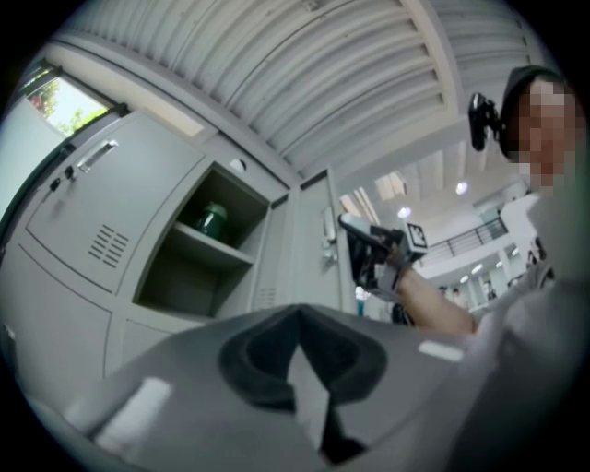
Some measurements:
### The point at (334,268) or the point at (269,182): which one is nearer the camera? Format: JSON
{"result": "point at (334,268)"}

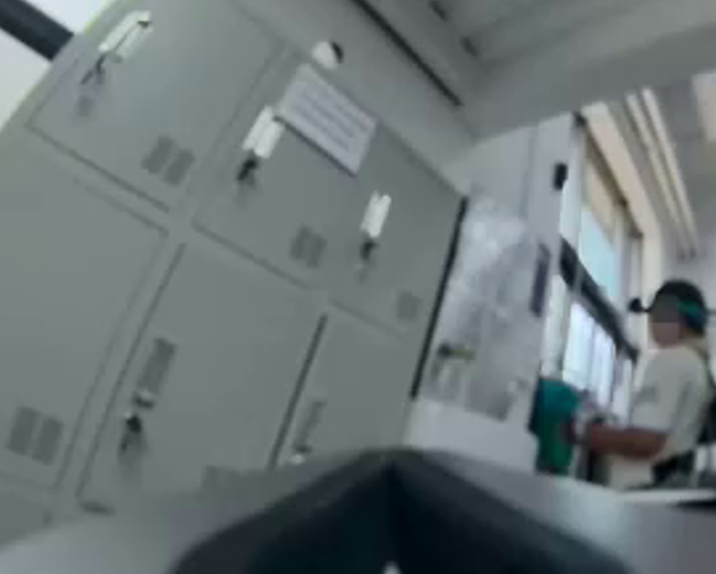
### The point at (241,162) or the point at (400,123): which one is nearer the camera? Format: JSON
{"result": "point at (241,162)"}

